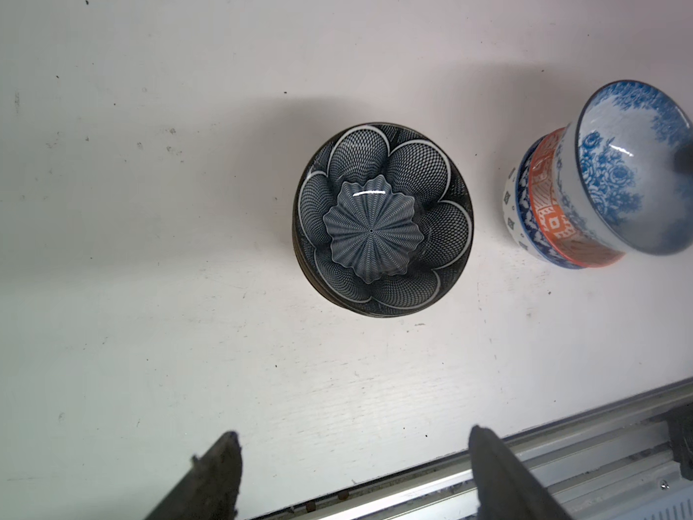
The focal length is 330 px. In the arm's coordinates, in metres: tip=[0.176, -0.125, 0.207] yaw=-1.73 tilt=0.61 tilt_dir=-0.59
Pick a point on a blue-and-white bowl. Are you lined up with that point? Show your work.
Blue-and-white bowl: pixel (634, 204)
Going straight down, the gripper lands at: (296, 338)
Offset right in the picture ~ 0.255 m
Offset up in the picture ~ 0.101 m
Picture right, in the arm's axes = (cos(yaw), sin(yaw)) = (cos(-1.73), sin(-1.73)) = (-0.159, -0.987)
Picture up, in the arm's axes = (-sin(yaw), cos(yaw)) = (0.987, -0.159)
Move = offset right * picture right + offset up * picture up = 0.255 * (-0.159, -0.987) + 0.101 * (0.987, -0.159) = (0.059, -0.268) m
New position = tip + move = (0.176, -0.125) + (0.059, -0.268) = (0.235, -0.393) m
Distance to move = sqrt(0.059**2 + (-0.268)**2) = 0.274 m
Lined up (within 0.02 m)? 0.274 >= 0.02, so no
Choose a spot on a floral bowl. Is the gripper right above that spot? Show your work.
Floral bowl: pixel (384, 220)
Going straight down, the gripper lands at: (296, 338)
Offset right in the picture ~ 0.058 m
Offset up in the picture ~ 0.087 m
Picture right, in the arm's axes = (cos(yaw), sin(yaw)) = (cos(-1.73), sin(-1.73)) = (-0.159, -0.987)
Picture up, in the arm's axes = (-sin(yaw), cos(yaw)) = (0.987, -0.159)
Move = offset right * picture right + offset up * picture up = 0.058 * (-0.159, -0.987) + 0.087 * (0.987, -0.159) = (0.077, -0.071) m
New position = tip + move = (0.176, -0.125) + (0.077, -0.071) = (0.253, -0.196) m
Distance to move = sqrt(0.077**2 + (-0.071)**2) = 0.105 m
Lined up (within 0.02 m)? 0.105 >= 0.02, so no
